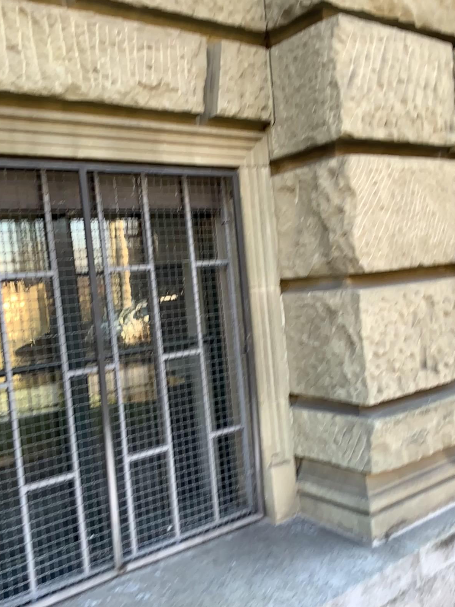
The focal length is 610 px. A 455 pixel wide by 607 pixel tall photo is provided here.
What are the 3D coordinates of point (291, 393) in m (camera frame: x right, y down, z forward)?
(0.28, 0.38, 2.59)

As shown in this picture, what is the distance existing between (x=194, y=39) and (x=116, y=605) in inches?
81.4

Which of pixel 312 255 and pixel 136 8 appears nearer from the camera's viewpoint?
pixel 136 8

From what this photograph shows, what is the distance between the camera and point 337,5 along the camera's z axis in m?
2.39

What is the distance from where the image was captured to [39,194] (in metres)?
2.15

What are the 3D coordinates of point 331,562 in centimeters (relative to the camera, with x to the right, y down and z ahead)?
(39, 96, 222)

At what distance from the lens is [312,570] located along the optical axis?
2.16 meters

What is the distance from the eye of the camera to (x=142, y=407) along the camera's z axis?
2.40m

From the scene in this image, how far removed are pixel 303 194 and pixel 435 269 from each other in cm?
67

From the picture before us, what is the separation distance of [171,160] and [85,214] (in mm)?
393

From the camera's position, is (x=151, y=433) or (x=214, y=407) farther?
(x=214, y=407)

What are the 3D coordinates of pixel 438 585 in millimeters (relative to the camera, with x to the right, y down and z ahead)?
(829, 1109, 2354)

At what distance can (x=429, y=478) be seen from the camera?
257cm

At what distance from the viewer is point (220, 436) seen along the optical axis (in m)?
2.63

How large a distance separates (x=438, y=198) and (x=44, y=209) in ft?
5.33

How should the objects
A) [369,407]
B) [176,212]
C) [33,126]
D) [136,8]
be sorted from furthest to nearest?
[176,212] → [369,407] → [136,8] → [33,126]

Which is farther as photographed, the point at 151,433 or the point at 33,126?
the point at 151,433

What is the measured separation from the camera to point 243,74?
97.5 inches

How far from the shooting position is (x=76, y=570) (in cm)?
219

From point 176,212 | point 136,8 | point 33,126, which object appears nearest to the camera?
point 33,126

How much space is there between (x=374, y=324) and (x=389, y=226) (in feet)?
1.33

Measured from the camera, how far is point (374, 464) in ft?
7.67

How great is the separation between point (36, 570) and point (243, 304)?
1.30 m
